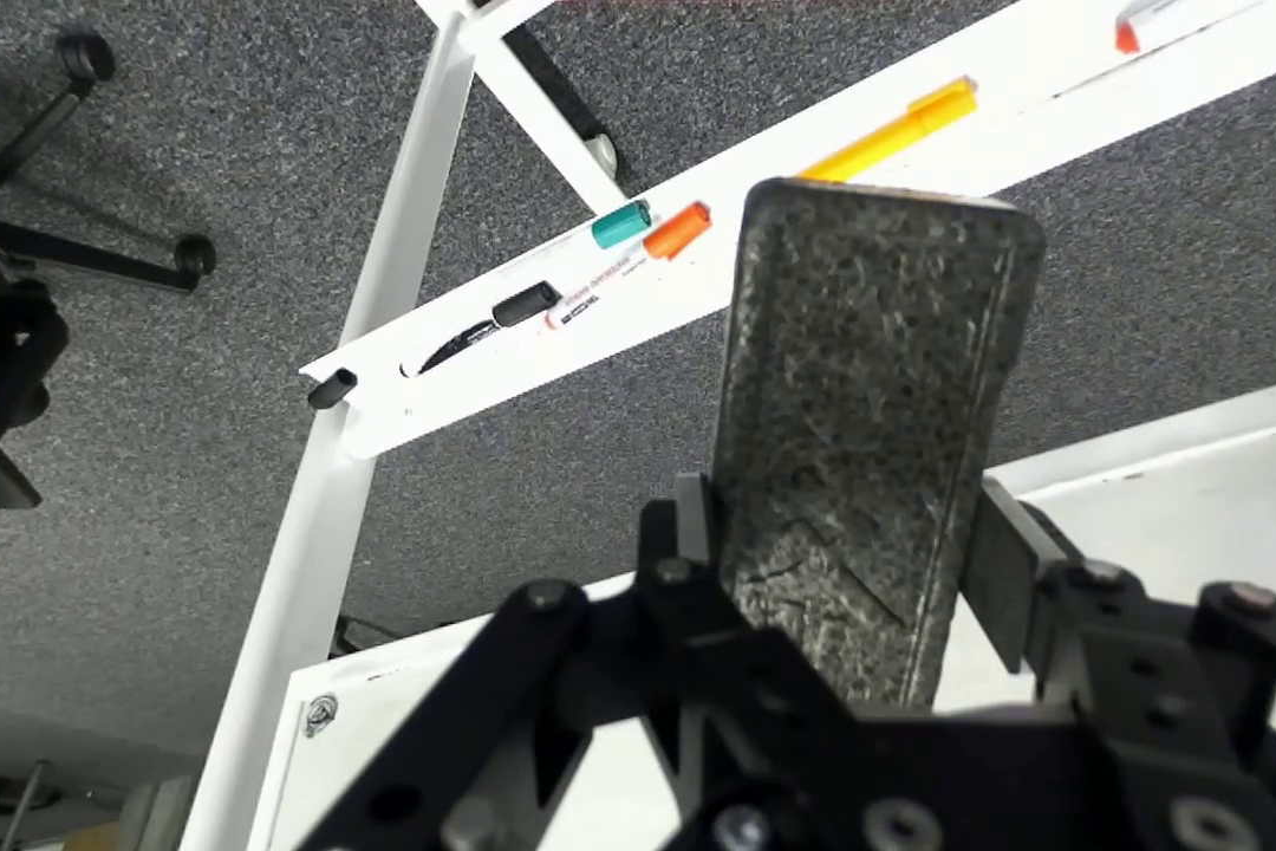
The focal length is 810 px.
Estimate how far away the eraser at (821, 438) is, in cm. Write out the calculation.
True span ≈ 5.1 cm
Edge pixels: (717, 423), (985, 463)
Apparent span = √((985 - 717)² + (463 - 423)²) = 271 px
Distance = focal length × true span / apparent span = 810 × 5.1 / 271 = 15.2 cm
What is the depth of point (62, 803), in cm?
436.4
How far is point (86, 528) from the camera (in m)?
2.326
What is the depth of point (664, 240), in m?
0.500
